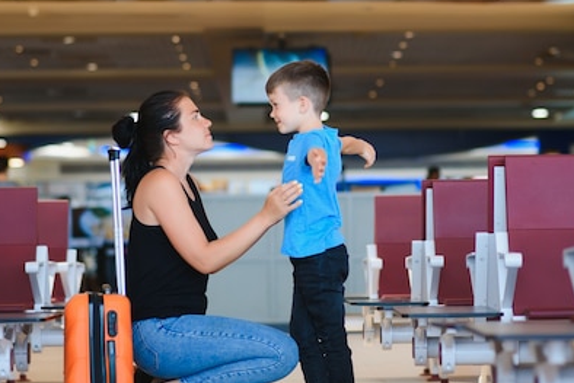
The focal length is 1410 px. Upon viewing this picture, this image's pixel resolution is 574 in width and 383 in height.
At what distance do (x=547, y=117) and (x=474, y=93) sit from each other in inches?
136

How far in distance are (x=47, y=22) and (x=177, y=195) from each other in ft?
46.4

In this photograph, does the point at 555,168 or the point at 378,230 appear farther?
the point at 378,230

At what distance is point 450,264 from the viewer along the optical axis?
26.4 feet

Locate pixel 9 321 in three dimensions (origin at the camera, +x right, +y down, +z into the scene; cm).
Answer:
(-102, 48, 517)

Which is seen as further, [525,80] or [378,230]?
[525,80]

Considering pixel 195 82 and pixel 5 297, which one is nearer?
pixel 5 297

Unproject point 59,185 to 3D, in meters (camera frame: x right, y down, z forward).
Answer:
(-3.73, -0.09, 22.96)

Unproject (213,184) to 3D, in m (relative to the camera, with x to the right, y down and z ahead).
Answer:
(-1.50, -0.15, 28.71)

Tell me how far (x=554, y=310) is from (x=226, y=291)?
835 cm

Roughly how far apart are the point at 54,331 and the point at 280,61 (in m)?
10.9

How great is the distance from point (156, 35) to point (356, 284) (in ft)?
21.1

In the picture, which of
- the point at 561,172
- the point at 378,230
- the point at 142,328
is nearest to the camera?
the point at 142,328

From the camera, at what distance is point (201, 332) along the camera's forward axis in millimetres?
5132

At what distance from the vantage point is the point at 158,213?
17.0ft

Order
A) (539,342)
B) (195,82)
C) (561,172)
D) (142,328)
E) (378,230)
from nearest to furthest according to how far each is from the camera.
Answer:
(539,342) → (142,328) → (561,172) → (378,230) → (195,82)

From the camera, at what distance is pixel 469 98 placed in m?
27.3

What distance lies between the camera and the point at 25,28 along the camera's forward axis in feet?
62.8

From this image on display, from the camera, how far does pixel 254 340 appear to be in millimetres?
5188

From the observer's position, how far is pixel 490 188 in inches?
255

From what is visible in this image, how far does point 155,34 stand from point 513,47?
18.2 ft

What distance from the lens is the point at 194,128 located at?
5333mm

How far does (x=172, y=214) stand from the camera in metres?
5.12
